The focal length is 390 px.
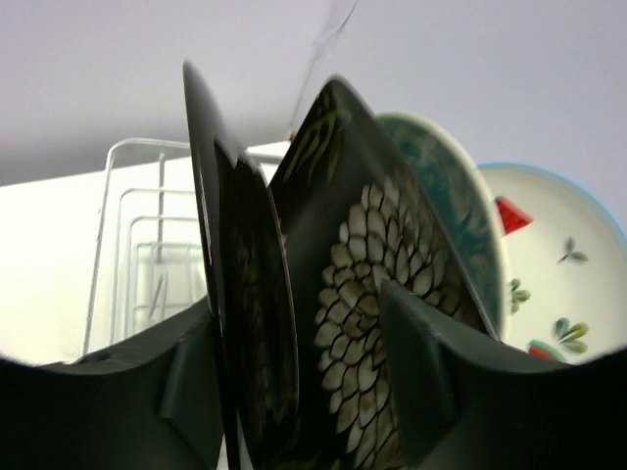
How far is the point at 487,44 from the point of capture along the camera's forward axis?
33.5 centimetres

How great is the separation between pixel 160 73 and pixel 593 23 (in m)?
0.384

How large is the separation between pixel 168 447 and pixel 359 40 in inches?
18.15

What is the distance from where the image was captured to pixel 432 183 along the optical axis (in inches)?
6.96

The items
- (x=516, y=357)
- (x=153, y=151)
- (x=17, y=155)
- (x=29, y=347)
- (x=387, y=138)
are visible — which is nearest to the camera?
(x=516, y=357)

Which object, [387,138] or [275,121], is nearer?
[387,138]

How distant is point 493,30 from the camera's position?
0.329 metres

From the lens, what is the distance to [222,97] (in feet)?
1.546

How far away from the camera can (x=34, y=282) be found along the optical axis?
295mm

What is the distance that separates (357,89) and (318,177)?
0.284 metres

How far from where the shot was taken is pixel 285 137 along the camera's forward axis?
1.941ft

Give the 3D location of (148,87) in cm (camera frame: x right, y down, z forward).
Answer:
(-17.1, -15.4, 40.5)

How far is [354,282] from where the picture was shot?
0.655 ft

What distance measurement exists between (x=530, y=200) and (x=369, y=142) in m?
0.148

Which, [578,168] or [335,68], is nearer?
[578,168]

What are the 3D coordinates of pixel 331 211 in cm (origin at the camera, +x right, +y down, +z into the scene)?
(1.2, -1.2, 21.2)

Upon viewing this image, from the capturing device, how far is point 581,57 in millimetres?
286

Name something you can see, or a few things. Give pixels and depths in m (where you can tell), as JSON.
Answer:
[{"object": "dish rack", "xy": [127, 226], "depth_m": 0.354}, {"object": "dark-rimmed round plate", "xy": [245, 294]}, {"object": "black square floral plate", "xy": [362, 264], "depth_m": 0.194}]
